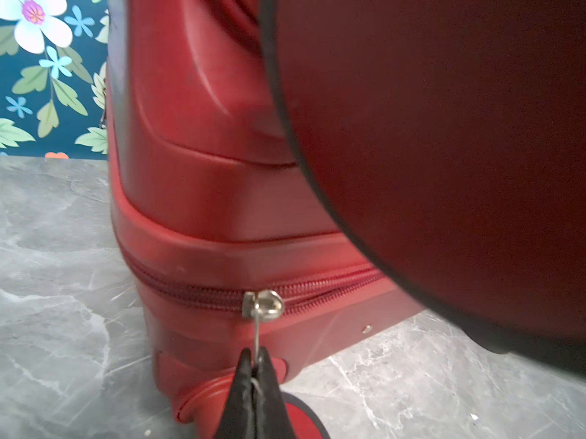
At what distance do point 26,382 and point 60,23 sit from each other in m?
0.414

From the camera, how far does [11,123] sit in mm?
304

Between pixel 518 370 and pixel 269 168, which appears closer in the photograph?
pixel 269 168

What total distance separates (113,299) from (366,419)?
22.2 centimetres

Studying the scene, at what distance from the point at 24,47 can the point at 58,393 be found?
0.418 meters

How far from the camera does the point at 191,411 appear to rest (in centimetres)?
13.4

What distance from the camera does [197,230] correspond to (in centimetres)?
7.3

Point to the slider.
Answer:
[263,303]

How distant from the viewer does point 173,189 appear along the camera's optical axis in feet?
0.215

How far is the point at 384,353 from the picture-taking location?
0.246 m

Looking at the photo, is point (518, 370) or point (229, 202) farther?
point (518, 370)

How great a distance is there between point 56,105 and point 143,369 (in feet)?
1.321

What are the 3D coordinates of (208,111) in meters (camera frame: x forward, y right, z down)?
(0.057, -0.021, -0.024)

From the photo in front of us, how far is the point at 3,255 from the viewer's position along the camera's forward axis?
18.5cm

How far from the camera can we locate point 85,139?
0.361 m

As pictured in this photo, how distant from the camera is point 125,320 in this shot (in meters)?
0.181

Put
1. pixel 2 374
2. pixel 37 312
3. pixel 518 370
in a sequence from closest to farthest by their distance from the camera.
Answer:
1. pixel 2 374
2. pixel 37 312
3. pixel 518 370

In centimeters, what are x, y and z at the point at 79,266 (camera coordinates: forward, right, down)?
(20.3, -20.2, 4.2)
